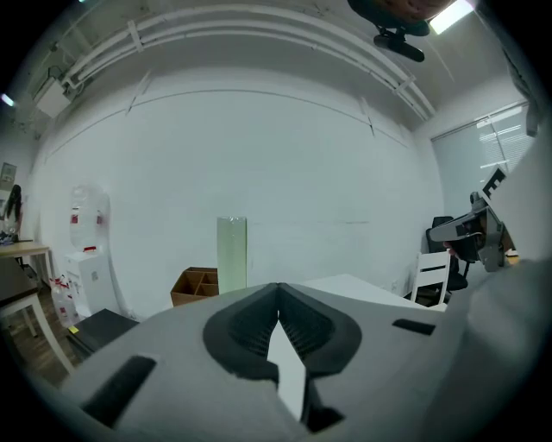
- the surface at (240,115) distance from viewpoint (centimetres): 78.6
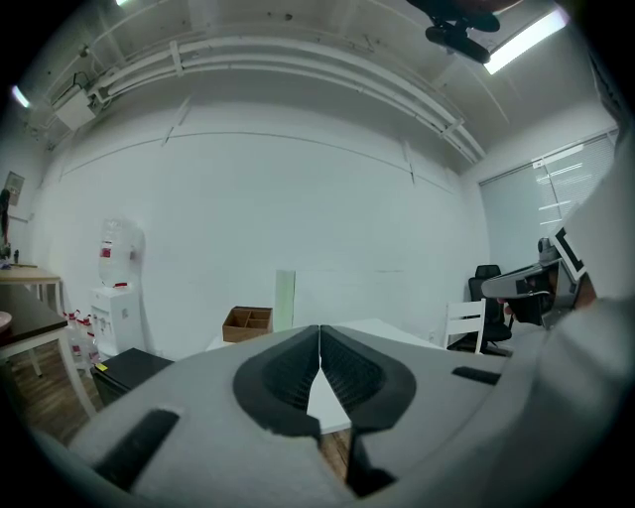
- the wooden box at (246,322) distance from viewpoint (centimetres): 60.4
